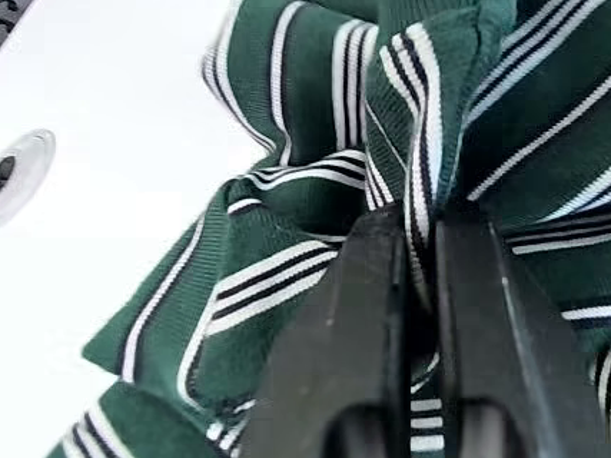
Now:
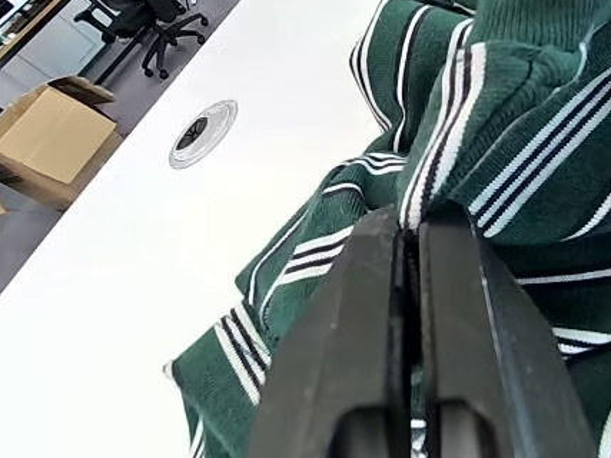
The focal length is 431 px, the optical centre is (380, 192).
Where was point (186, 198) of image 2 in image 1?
[1, 271]
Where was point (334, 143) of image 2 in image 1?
[188, 184]
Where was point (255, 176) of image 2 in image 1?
[91, 235]
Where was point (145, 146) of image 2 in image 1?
out of view
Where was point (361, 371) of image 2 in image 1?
on the gripper
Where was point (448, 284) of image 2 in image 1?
on the gripper
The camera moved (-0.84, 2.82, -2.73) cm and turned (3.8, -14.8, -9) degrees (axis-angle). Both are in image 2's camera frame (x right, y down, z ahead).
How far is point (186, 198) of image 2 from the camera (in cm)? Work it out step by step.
In image 1: (1, 271)
Lens distortion: small
Corrected for the turn = (1, 271) rotated by (-3.8, 14.8, 9) degrees = (154, 242)
Shift in y = 242 - 198 = 44 px
Pixels from centre = 242 - 192 = 50 px
Depth = (focal length * move down - pixels from centre * move ahead) / shift = (431 * 2.82 - 50 * (-2.73)) / 44 = (1215.42 - (-136.5)) / 44 = 1351.92 / 44 = 30.7 cm
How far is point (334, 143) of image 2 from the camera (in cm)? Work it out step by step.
In image 1: (188, 184)
Lens distortion: small
Corrected for the turn = (188, 184) rotated by (-3.8, 14.8, 9) degrees = (311, 193)
Shift in y = 193 - 143 = 50 px
Pixels from centre = 193 - 192 = 1 px
Depth = (focal length * move down - pixels from centre * move ahead) / shift = (431 * 2.82 - 1 * (-2.73)) / 50 = (1215.42 - (-2.73)) / 50 = 1218.15 / 50 = 24.4 cm
